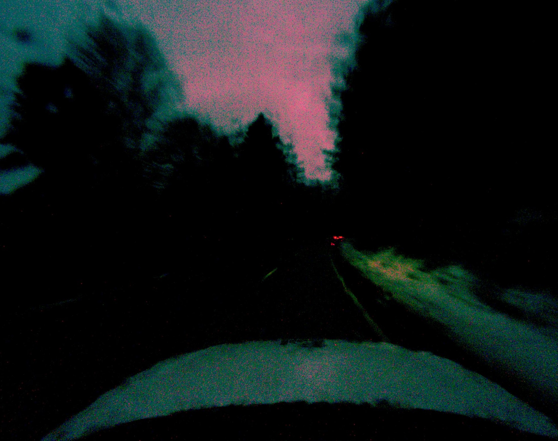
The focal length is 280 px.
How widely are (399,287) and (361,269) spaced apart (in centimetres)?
347

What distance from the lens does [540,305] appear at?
402cm

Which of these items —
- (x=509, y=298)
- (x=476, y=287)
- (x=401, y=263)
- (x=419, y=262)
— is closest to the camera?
(x=509, y=298)

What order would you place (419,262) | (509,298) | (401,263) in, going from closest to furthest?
1. (509,298)
2. (419,262)
3. (401,263)

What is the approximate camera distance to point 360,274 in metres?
9.95

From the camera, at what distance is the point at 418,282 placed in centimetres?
810

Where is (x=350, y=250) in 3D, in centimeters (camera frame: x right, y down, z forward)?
(690, 278, 2620)

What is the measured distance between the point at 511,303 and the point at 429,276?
11.7ft

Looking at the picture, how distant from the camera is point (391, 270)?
10559 millimetres

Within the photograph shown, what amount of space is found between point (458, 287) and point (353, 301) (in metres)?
2.59

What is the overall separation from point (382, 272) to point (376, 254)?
5.54 m

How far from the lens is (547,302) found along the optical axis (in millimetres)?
3950

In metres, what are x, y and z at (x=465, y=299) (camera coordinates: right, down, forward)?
(4.01, 1.65, 5.60)

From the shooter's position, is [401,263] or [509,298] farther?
[401,263]

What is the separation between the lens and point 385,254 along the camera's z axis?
14601 millimetres

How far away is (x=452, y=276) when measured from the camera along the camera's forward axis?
693cm

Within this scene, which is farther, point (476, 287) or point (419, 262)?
point (419, 262)

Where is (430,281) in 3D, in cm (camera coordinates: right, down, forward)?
(438, 173, 761)

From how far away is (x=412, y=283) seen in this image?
815 centimetres

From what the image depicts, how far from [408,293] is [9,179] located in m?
41.7

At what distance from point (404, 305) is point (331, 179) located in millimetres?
34797

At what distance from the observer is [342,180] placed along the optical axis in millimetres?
27960
